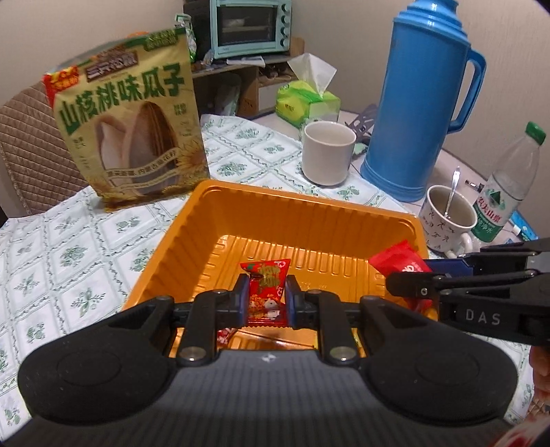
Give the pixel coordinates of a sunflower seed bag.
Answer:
[134,131]

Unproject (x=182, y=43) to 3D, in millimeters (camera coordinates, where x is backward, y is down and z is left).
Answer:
(-233, -201, 99)

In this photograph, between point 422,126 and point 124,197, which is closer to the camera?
point 422,126

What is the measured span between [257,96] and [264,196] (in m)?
0.958

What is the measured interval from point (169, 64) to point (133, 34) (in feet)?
3.212

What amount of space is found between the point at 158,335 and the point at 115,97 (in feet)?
0.965

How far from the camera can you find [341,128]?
0.399 meters

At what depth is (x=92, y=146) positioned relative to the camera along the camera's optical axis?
27.4 cm

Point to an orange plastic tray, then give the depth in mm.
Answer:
(309, 220), 298 mm

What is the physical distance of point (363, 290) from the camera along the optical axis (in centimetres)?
27.7

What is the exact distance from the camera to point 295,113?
1.833 ft

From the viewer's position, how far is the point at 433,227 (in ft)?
0.957

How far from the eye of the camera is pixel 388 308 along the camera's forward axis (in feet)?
0.274

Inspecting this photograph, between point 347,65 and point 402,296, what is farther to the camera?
point 347,65

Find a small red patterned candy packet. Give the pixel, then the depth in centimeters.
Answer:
(266,289), 14.2 centimeters

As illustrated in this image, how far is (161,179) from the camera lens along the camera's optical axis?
1.169 ft

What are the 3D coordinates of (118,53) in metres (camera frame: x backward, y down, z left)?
(-0.212, -0.189, 0.172)

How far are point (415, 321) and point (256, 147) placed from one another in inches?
18.37

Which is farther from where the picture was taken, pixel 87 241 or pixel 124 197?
pixel 124 197

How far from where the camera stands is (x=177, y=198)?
0.387 meters

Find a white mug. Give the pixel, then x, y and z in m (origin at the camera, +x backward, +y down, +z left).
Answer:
[327, 151], at (-0.363, -0.097, -0.087)
